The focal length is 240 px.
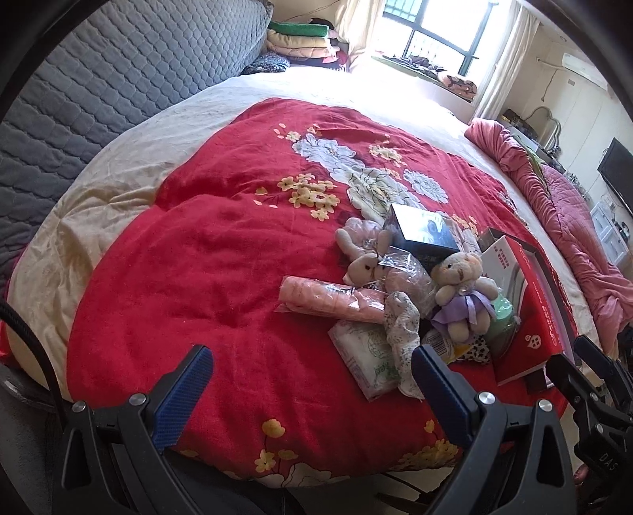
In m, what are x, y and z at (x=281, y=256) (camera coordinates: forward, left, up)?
(0.255, 0.035, 0.021)

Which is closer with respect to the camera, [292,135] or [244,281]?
[244,281]

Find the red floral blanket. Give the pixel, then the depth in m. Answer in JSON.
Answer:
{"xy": [206, 254], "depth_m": 0.237}

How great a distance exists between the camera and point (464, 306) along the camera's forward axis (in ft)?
0.611

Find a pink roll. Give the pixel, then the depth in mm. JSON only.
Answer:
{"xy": [328, 299], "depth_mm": 209}

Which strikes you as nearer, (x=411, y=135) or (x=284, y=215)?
(x=284, y=215)

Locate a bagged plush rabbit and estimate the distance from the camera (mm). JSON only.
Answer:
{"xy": [380, 269], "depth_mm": 231}

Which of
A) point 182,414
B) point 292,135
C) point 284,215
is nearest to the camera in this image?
point 182,414

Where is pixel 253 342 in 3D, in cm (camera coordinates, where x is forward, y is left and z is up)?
(19.8, 5.2, -5.6)

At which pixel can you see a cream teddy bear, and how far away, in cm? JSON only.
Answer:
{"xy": [463, 293], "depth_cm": 19.9}

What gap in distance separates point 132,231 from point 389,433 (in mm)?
336

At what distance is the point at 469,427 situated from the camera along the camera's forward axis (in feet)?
0.175

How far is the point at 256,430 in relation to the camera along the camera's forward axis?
15.9cm

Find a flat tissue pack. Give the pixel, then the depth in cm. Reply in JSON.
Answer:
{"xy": [366, 355], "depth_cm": 19.0}

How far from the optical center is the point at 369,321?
20.1 centimetres

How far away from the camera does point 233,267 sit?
237mm

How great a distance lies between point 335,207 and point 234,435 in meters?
0.294

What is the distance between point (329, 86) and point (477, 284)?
3.533 ft

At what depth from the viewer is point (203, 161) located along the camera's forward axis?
0.316m

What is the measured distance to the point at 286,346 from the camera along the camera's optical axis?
0.663ft

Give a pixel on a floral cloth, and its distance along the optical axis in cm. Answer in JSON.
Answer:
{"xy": [402, 329], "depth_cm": 17.2}

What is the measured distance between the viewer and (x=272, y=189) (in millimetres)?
325

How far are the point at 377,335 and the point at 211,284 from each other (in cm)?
16.3
